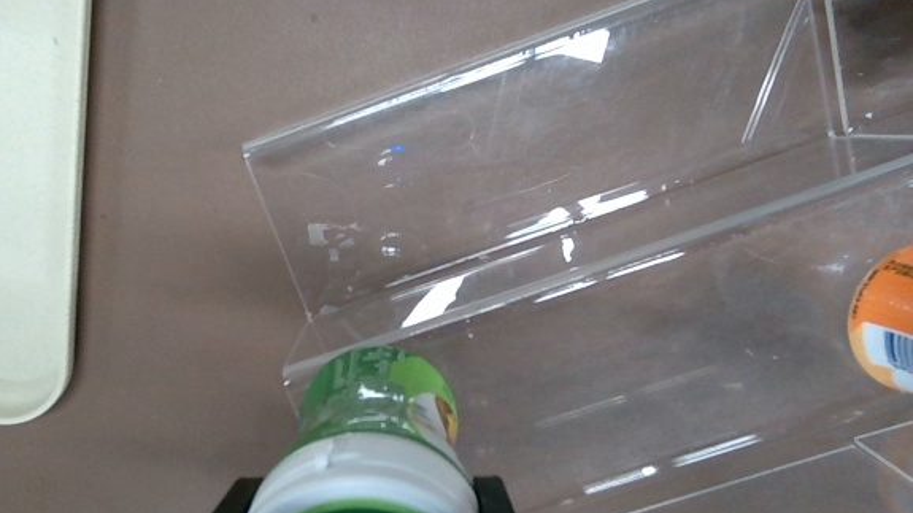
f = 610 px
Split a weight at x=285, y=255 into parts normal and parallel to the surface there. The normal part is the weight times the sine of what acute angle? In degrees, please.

90

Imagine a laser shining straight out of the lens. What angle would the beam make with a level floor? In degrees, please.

81

